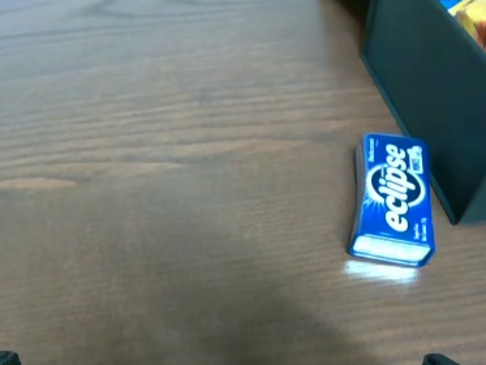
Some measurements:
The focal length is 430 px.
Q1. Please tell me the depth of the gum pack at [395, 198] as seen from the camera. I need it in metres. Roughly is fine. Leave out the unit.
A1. 0.22

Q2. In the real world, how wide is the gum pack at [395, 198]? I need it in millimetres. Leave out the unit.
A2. 36

